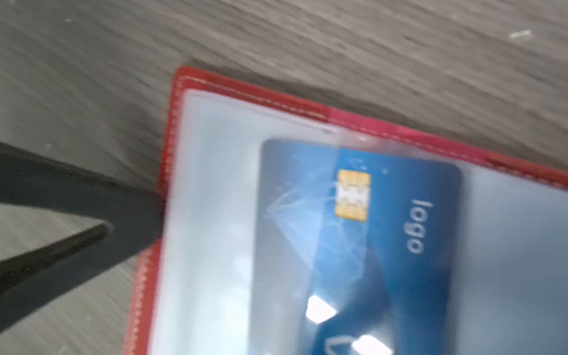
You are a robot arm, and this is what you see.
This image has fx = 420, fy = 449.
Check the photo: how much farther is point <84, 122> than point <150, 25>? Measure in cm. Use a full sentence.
How much farther point <84, 122> is than point <150, 25> from the camera: 2.4 centimeters.

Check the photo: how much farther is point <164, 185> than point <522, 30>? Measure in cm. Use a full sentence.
How much farther point <164, 185> is than point <522, 30> from the camera: 6.3 centimeters.

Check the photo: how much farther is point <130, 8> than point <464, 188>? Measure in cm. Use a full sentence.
How much farther point <130, 8> is than point <464, 188> from the camera: 6.8 centimeters.

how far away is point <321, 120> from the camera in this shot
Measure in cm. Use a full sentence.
From the viewpoint of this photo, point <321, 120> is 11.1 centimeters away.

